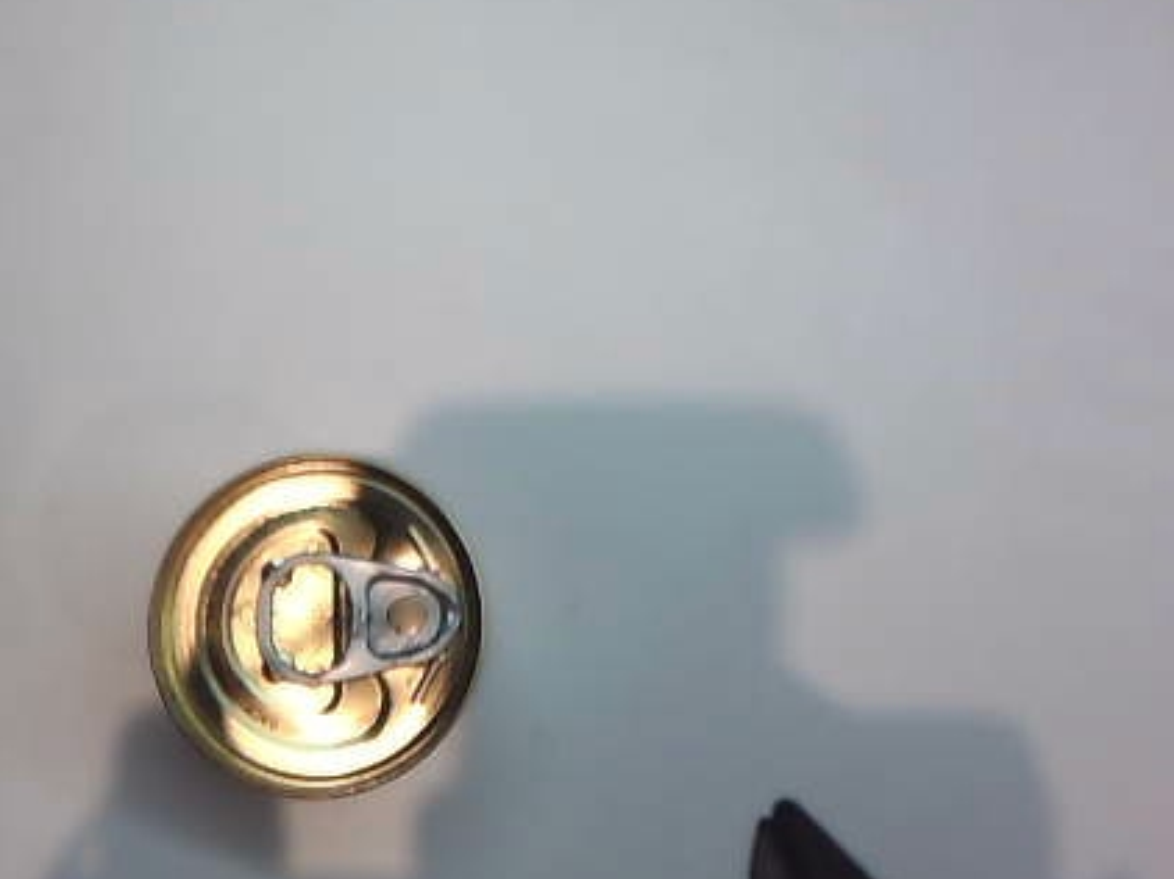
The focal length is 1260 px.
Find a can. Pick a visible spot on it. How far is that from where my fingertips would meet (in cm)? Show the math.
Where the fingertips would meet: at (292, 847), depth ≈ 9.6 cm
Can: at (318, 596), depth ≈ 20.8 cm
Forward = object depth - fingertip depth = 20.8 - 9.6 = 11.2 cm
Right of the fingertips ≈ -0.6 cm
Down from the fingertips ≈ 0.3 cm
Total distance = √(forward² + right² + down²) = √(11.2² + (-0.6)² + 0.3²) = 11.2 cm
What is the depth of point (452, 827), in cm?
23.3
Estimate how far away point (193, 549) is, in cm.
21.0
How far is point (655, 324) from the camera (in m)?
0.256
